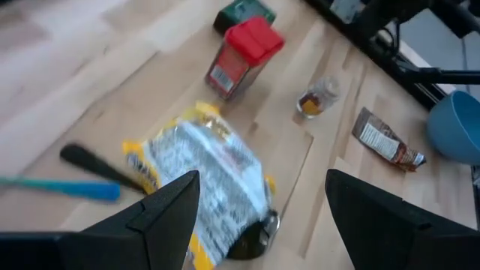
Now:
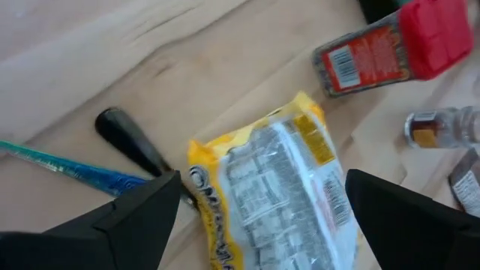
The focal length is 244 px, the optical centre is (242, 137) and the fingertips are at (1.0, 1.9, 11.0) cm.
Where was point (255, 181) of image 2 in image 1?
[176, 157]
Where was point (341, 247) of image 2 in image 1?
[248, 181]
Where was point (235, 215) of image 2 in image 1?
[164, 178]
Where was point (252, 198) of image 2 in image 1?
[175, 166]
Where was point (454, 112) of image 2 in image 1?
[316, 83]
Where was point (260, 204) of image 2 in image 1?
[181, 168]
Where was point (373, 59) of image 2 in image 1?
[231, 66]
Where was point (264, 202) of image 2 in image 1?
[183, 166]
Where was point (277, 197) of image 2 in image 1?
[191, 161]
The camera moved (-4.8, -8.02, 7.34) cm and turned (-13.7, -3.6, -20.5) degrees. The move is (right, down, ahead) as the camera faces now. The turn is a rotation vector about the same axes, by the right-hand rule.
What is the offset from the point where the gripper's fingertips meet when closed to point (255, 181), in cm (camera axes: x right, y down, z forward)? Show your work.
In image 1: (176, 157)
Lens distortion: small
With the camera's turn undone = (176, 157) rotated by (13.7, 3.6, 20.5) degrees = (198, 78)
Disparity in y = 78 - 181 = -103 px
Pixels from centre = 78 - 137 = -59 px
Depth = (focal length * move down - pixels from centre * move ahead) / disparity = (244 * (-8.02) - (-59) * 7.34) / (-103) = (-1956.88 - (-433.06)) / (-103) = -1523.82 / (-103) = 14.8 cm
Right of the camera = (x - centre x) * depth / focal length = (255 - 242) * 14.8 / 244 = 0.8 cm
Down from the camera = (y - centre y) * depth / focal length = (181 - 137) * 14.8 / 244 = 2.7 cm
From the fingertips = (right, down, depth) - fingertips = (0.8, 2.7, 14.8) - (1.0, 1.9, 11.0) = (-0.2, 0.8, 3.8) cm
Between the fingers? no
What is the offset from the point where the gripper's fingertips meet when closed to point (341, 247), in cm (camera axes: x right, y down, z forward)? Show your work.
In image 1: (248, 181)
Lens distortion: small
With the camera's turn undone = (248, 181) rotated by (13.7, 3.6, 20.5) degrees = (258, 125)
Disparity in y = 125 - 247 = -122 px
Pixels from centre = 125 - 137 = -12 px
Depth = (focal length * move down - pixels from centre * move ahead) / disparity = (244 * (-8.02) - (-12) * 7.34) / (-122) = (-1956.88 - (-88.08)) / (-122) = -1868.8 / (-122) = 15.3 cm
Right of the camera = (x - centre x) * depth / focal length = (341 - 242) * 15.3 / 244 = 6.2 cm
Down from the camera = (y - centre y) * depth / focal length = (247 - 137) * 15.3 / 244 = 6.9 cm
From the fingertips = (right, down, depth) - fingertips = (6.2, 6.9, 15.3) - (1.0, 1.9, 11.0) = (5.2, 5.0, 4.3) cm
Between the fingers? no
